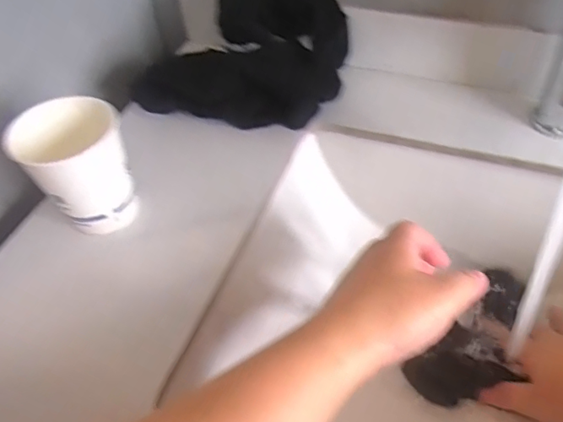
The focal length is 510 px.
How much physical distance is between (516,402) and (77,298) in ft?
1.183

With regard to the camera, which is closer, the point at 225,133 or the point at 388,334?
the point at 388,334

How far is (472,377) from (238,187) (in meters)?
0.263

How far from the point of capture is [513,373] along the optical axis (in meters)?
0.414

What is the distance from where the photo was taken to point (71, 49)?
1.671 ft

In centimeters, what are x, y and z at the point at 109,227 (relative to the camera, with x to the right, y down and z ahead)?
(-13.4, 1.3, 41.1)

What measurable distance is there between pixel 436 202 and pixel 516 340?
0.167 metres

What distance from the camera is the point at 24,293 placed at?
39.2 centimetres

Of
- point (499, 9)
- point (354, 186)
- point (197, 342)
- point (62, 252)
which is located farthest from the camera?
point (499, 9)

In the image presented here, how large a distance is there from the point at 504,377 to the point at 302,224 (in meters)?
0.220

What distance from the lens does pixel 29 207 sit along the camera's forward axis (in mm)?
445

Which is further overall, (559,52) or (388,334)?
(559,52)

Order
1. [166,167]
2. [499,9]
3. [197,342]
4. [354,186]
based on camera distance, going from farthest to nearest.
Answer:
[499,9], [354,186], [166,167], [197,342]

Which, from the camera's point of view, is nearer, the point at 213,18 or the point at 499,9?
the point at 213,18

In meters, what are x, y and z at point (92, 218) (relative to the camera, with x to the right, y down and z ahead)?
(-0.142, 0.006, 0.398)

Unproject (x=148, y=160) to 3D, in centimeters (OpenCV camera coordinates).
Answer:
(-11.7, -4.4, 46.7)

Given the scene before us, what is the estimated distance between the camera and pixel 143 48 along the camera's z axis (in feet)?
1.924

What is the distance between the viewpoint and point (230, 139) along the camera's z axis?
1.572 ft

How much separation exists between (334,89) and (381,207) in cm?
13.7

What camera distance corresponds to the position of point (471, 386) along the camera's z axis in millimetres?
428

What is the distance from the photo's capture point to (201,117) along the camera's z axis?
492 mm

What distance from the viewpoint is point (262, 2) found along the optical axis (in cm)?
50.4

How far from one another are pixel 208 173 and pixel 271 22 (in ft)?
0.554
